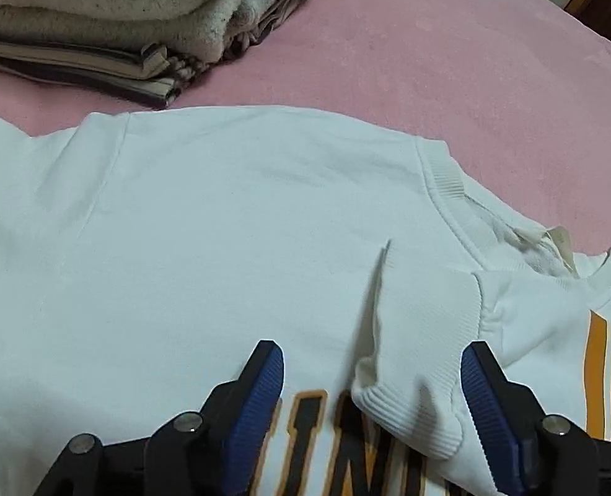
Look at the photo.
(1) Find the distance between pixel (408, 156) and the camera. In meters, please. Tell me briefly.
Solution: Pixel (408, 156) has a depth from the camera of 0.198 m.
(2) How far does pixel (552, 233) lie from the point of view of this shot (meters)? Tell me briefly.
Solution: Seen from the camera, pixel (552, 233) lies at a depth of 0.200 m.
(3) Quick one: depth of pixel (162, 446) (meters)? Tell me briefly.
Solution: The distance from the camera to pixel (162, 446) is 0.067 m.
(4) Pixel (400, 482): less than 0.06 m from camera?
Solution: Nope.
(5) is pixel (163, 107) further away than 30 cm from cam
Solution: Nope.
